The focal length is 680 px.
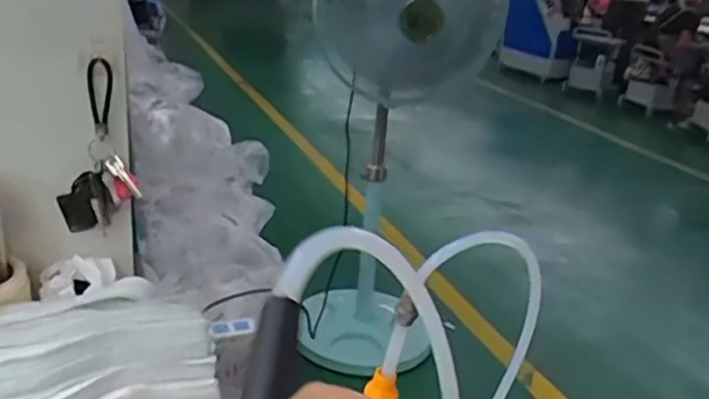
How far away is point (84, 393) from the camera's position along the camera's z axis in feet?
1.981

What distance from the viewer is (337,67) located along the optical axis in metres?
1.637

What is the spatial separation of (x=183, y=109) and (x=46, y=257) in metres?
1.303

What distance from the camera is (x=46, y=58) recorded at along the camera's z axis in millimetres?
707

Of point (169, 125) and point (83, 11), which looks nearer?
point (83, 11)

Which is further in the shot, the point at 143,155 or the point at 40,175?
the point at 143,155

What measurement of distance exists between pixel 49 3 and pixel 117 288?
29.7 cm

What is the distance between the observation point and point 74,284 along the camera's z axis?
2.466 ft

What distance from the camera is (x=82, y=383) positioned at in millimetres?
602

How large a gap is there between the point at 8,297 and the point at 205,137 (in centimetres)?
129.3

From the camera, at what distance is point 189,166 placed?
198.6cm

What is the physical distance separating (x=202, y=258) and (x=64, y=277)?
89.4 cm

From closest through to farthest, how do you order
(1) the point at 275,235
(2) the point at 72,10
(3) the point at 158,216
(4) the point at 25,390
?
1. (4) the point at 25,390
2. (2) the point at 72,10
3. (3) the point at 158,216
4. (1) the point at 275,235

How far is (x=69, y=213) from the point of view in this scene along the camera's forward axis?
0.758 m

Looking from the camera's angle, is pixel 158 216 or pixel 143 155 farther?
pixel 143 155

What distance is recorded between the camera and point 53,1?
677 mm

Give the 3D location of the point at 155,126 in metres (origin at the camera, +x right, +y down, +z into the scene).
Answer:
(-0.581, -0.212, 1.972)

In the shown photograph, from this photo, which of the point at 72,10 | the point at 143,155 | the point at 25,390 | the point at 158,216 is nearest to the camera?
the point at 25,390

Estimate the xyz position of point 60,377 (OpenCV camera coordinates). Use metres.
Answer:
(-0.259, 0.157, 0.595)

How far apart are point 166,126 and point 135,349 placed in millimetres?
1404

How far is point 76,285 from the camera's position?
0.754m

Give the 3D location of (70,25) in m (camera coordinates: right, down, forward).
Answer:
(-0.289, -0.178, 0.689)

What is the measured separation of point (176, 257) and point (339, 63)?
2.006 ft
